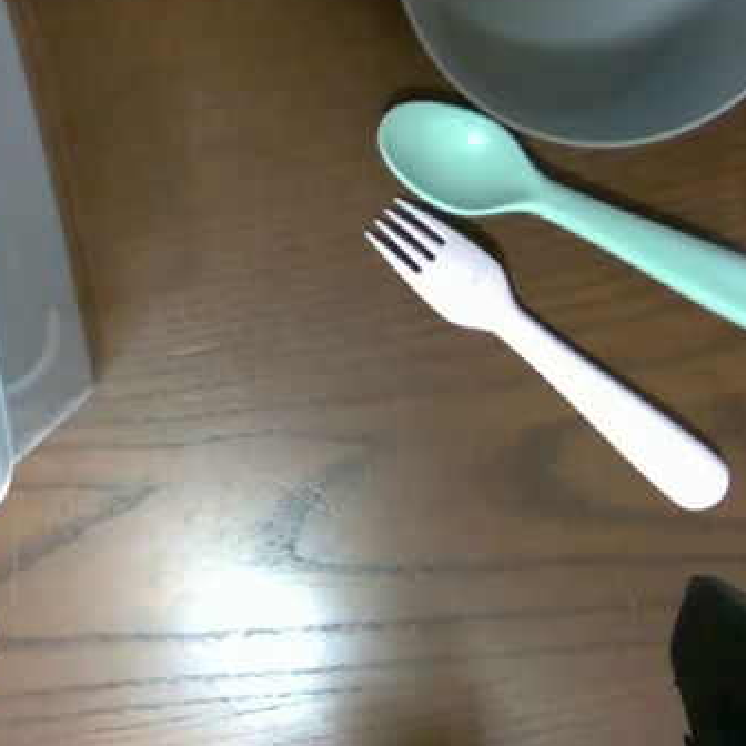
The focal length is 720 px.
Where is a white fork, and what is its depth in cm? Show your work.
Pixel: (451, 274)
Edges: (384, 214), (713, 502)
Span in the image = √((713 - 384)² + (502 - 214)²) = 437 px
Physical span ≈ 15.8 cm
Distance = focal length × physical span / span in the image = 720 × 15.8 / 437 = 26.0 cm
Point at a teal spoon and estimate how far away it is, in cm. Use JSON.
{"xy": [451, 154], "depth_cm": 23.8}
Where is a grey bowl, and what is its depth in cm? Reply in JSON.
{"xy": [605, 54], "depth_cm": 23.9}
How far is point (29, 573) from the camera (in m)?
0.281
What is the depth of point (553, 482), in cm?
26.6
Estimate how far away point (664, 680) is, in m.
0.277
